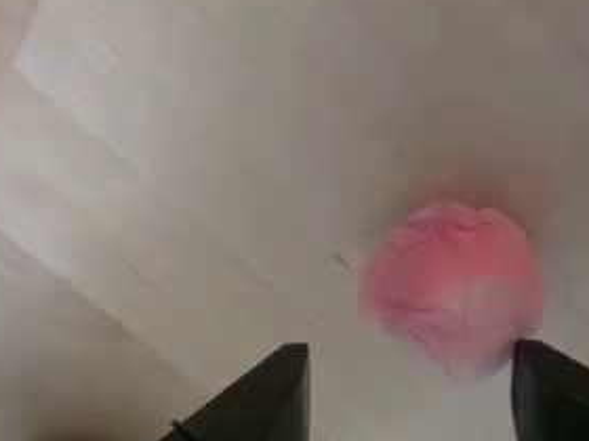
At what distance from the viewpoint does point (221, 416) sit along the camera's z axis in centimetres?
7.7

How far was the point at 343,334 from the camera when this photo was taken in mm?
151

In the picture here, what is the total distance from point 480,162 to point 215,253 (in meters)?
0.064

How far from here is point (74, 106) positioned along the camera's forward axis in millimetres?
143

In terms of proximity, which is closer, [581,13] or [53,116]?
[581,13]

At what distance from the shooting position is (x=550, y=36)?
0.100 meters

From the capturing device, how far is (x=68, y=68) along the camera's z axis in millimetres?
138

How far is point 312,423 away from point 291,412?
0.309 feet

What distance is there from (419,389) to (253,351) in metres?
0.042

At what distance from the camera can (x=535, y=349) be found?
9.8 cm

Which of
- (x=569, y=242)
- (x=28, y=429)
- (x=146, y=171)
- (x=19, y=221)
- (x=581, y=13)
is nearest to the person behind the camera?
(x=581, y=13)

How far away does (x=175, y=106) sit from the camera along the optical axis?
0.133 metres

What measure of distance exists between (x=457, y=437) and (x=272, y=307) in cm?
5.4

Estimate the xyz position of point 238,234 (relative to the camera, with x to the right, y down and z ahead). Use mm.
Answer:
(-11, 3, 146)

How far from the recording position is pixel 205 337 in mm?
170

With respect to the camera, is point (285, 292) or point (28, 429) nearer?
point (285, 292)

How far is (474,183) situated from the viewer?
118 mm

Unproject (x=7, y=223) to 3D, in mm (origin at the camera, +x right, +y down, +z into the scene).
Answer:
(-70, 1, 173)

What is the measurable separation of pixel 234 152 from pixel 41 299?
3.30 inches

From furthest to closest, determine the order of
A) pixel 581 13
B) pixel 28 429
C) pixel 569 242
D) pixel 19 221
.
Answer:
pixel 28 429 > pixel 19 221 > pixel 569 242 > pixel 581 13

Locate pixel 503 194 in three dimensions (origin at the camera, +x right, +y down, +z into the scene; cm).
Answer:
(3.7, -0.5, 11.7)

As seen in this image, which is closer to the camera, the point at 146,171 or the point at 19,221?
the point at 146,171
